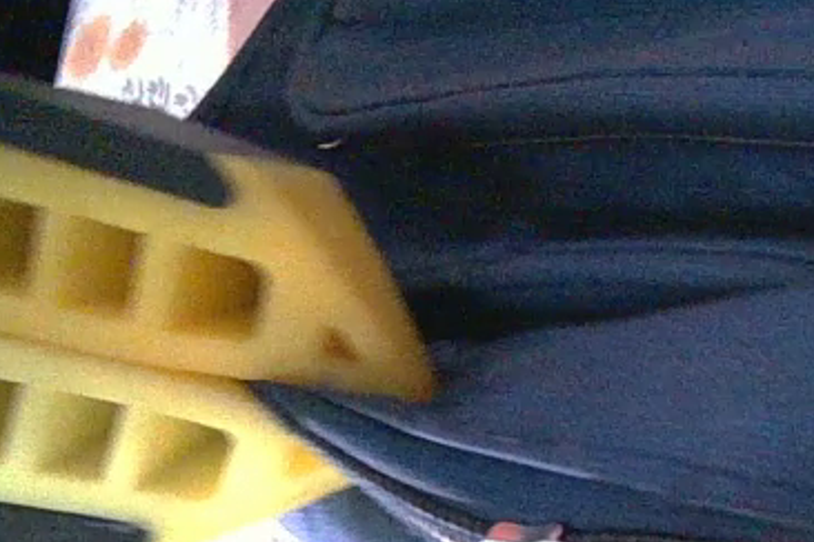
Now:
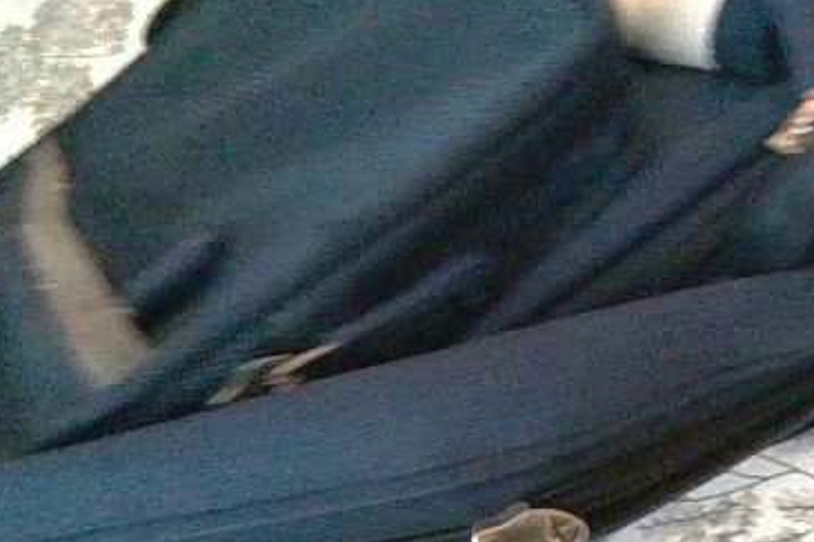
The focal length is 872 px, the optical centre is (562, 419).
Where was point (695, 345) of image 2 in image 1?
moved
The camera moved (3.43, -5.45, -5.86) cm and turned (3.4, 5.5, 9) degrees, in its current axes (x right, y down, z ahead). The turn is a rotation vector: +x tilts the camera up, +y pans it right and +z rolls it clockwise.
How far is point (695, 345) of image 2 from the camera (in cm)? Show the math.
Match in image 1: it moved, so can't triangulate
Estimated depth ~ 10.6 cm
